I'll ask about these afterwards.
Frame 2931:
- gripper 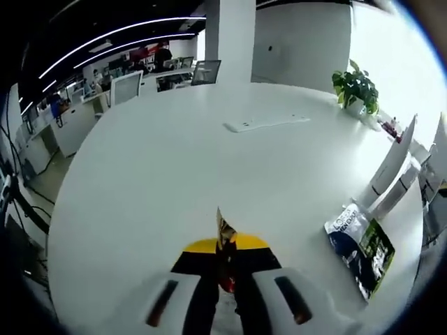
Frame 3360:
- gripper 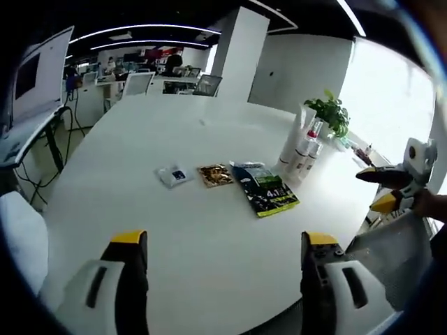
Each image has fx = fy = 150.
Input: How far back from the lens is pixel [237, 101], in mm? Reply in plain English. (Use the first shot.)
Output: Measured from the camera, pixel [237, 101] is 494 mm away.
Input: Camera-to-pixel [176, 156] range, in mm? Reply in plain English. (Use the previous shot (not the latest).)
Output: The distance from the camera to pixel [176, 156] is 251 mm.
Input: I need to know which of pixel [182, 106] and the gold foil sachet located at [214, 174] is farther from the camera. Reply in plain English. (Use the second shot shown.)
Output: Comparing how far pixel [182, 106] and the gold foil sachet located at [214, 174] are from the camera, the farther is pixel [182, 106].
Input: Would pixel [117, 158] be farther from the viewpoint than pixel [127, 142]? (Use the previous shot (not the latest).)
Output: nope
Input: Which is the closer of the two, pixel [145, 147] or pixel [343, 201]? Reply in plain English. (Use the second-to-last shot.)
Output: For pixel [145, 147] versus pixel [343, 201], closer to the camera is pixel [343, 201].
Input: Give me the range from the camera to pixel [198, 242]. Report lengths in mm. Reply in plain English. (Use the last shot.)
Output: In camera coordinates, pixel [198, 242] has a depth of 186 mm.
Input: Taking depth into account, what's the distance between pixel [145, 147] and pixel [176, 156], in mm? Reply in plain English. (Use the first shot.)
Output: The estimated distance from pixel [176, 156] to pixel [145, 147] is 87 mm.
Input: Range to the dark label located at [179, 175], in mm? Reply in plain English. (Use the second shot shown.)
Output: The z-distance from the camera to the dark label located at [179, 175] is 285 mm.
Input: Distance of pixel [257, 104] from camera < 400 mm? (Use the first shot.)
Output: nope
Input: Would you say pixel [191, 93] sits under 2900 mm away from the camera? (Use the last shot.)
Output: yep
